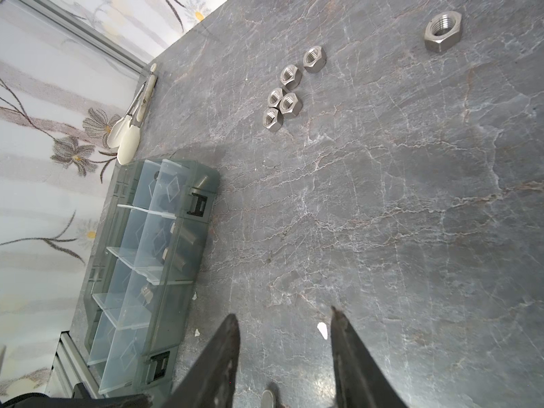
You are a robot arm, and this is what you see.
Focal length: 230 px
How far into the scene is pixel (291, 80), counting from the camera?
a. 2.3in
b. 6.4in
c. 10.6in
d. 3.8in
c.

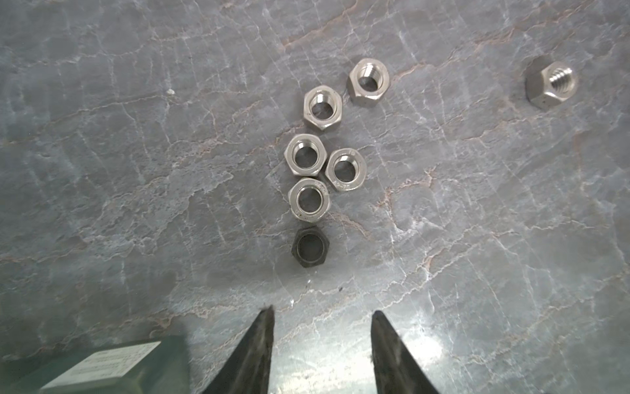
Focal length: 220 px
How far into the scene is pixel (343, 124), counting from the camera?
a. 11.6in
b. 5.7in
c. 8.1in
b.

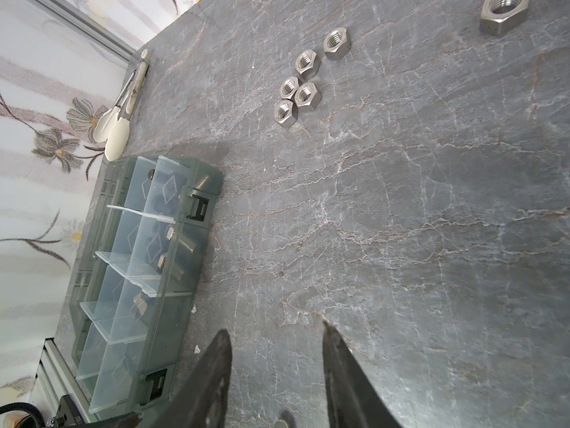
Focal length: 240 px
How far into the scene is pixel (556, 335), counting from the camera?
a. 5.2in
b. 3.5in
a.

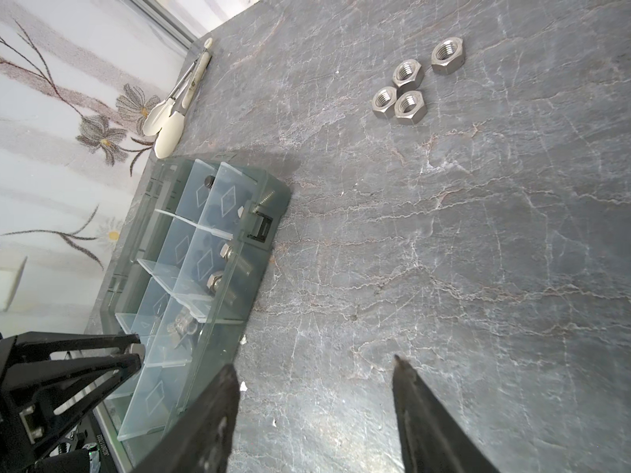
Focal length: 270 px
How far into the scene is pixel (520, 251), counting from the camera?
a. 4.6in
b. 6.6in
b.

